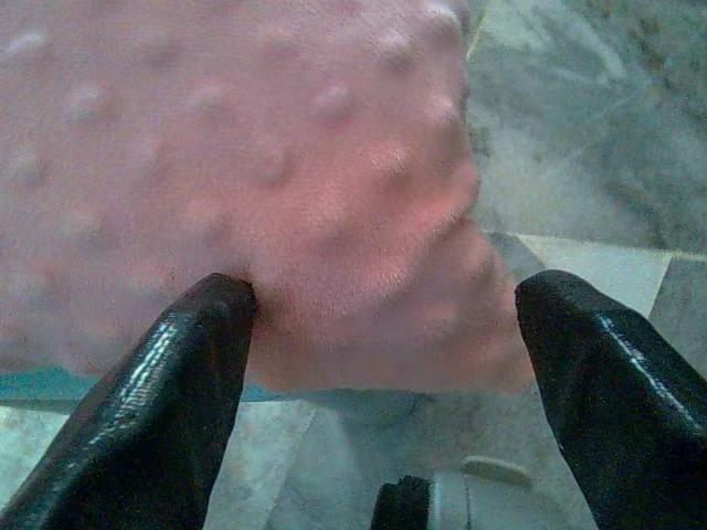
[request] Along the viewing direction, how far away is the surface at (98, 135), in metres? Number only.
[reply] 0.099
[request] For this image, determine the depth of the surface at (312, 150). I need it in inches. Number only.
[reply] 3.9
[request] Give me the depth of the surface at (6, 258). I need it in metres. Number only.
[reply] 0.103
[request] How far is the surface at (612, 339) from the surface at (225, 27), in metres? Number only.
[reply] 0.097
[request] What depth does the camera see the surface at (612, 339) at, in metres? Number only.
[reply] 0.068
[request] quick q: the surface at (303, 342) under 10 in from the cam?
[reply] yes
